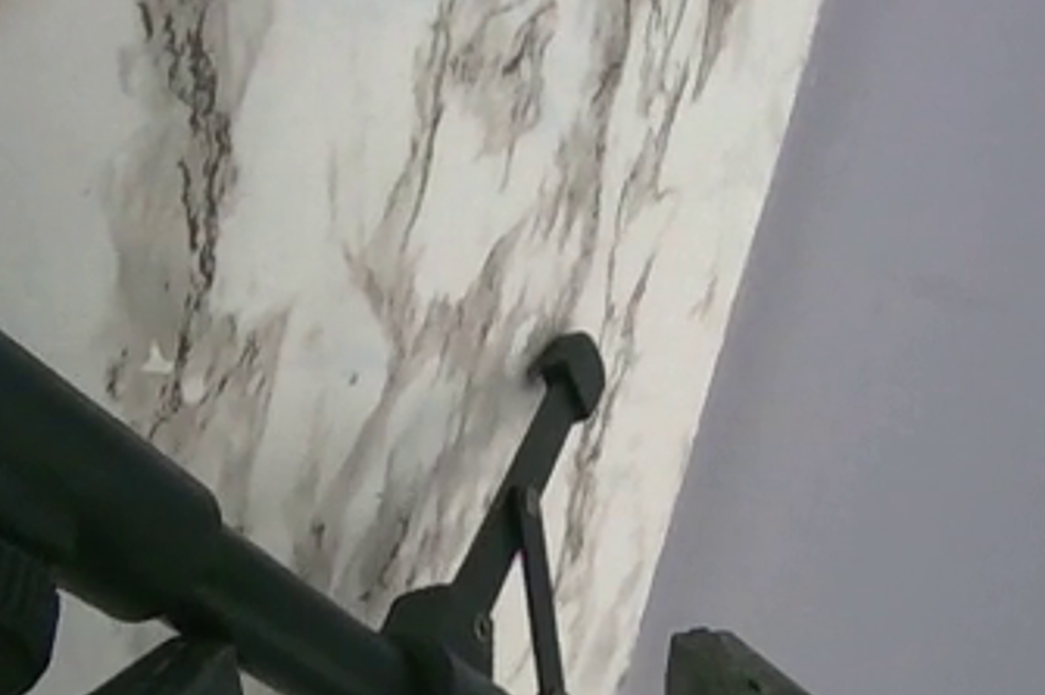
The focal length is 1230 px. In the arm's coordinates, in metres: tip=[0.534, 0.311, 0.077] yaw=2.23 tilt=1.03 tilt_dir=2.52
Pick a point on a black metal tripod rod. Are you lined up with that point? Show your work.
Black metal tripod rod: pixel (54, 493)
Going straight down, the gripper lands at: (338, 613)
Offset right in the image ≈ -0.031 m
Offset up in the image ≈ 0.034 m
Image right, in the arm's axes = (cos(yaw), sin(yaw)) = (cos(2.23), sin(2.23)) = (-0.612, 0.790)
Image up, in the arm's axes = (-sin(yaw), cos(yaw)) = (-0.790, -0.612)
Move = offset right × image right + offset up × image up = -0.031 × (-0.612, 0.790) + 0.034 × (-0.790, -0.612) = (-0.008, -0.045) m
Goal = tip + move = (0.534, 0.311) + (-0.008, -0.045) = (0.526, 0.266) m
Length of the move = √((-0.008)² + (-0.045)²) = 0.046 m
Lined up (within 0.02 m)? 0.046 ≥ 0.02, so no
